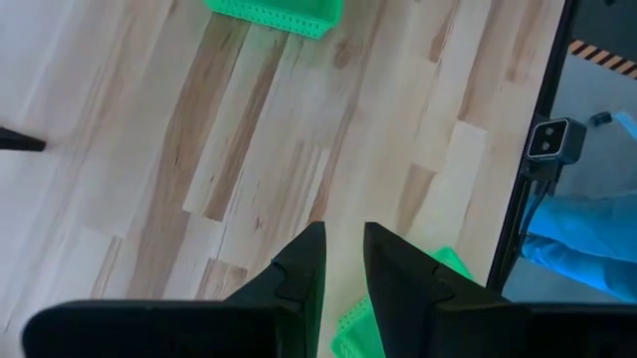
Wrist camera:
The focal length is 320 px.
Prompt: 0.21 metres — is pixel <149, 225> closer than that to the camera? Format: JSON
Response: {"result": false}

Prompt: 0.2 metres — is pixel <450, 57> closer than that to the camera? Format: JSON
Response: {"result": false}

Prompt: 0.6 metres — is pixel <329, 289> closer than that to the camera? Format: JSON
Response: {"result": true}

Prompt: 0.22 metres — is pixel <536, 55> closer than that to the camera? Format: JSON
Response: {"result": false}

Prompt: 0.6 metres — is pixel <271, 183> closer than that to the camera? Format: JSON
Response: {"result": true}

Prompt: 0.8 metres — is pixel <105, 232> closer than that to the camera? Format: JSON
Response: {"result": true}

